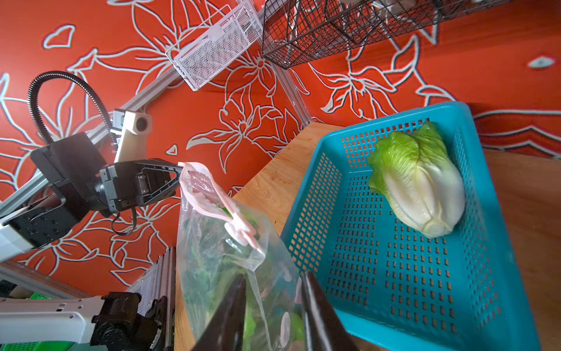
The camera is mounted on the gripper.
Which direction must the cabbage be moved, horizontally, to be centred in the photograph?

left

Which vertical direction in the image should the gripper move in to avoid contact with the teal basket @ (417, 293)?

up

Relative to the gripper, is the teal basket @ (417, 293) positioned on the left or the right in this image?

right

